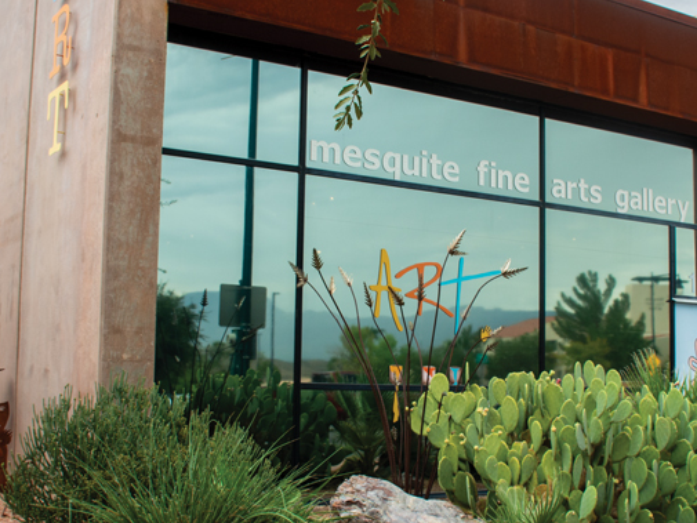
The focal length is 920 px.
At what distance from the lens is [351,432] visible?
9.26 m

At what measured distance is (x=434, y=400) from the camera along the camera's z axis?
777cm

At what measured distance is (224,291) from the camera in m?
8.86

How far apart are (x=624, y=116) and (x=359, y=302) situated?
15.8 ft

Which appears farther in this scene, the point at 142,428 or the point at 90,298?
the point at 90,298

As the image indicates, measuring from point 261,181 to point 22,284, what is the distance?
2.82m

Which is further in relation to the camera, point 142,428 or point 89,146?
point 89,146

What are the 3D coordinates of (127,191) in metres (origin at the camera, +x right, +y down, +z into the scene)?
(-1.91, -0.61, 8.07)

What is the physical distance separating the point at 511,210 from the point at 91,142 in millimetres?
4926

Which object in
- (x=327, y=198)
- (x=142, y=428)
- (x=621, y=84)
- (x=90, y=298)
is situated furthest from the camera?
(x=621, y=84)

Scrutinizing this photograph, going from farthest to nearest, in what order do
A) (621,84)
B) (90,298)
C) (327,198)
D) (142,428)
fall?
(621,84) > (327,198) > (90,298) > (142,428)

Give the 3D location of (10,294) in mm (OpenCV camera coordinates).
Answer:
(-3664, 365, 10140)

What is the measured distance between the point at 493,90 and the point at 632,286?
128 inches

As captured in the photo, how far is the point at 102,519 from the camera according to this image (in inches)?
210

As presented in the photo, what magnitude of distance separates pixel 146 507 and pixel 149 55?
445 cm

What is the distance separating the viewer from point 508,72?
10.4 meters

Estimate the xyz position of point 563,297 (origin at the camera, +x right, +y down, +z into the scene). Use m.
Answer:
(2.63, 0.44, 11.11)

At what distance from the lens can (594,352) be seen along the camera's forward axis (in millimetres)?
11364

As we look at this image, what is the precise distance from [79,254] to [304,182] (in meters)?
2.34

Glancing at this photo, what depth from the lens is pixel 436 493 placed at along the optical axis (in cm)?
948

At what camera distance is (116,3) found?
816cm

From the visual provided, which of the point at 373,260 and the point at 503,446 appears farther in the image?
the point at 373,260

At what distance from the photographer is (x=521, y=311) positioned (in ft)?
35.1
